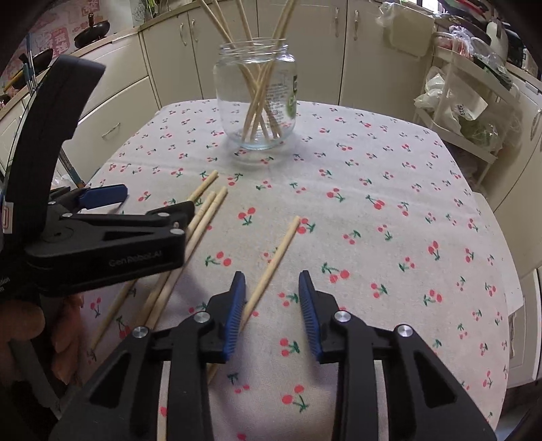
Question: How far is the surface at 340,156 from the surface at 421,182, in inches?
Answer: 3.8

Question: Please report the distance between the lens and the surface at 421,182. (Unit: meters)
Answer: 0.180

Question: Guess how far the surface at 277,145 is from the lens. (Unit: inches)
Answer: 8.6

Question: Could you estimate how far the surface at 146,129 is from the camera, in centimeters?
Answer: 27.1

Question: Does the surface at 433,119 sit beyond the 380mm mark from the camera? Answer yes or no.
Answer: Yes.

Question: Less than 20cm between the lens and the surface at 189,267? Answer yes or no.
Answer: Yes.

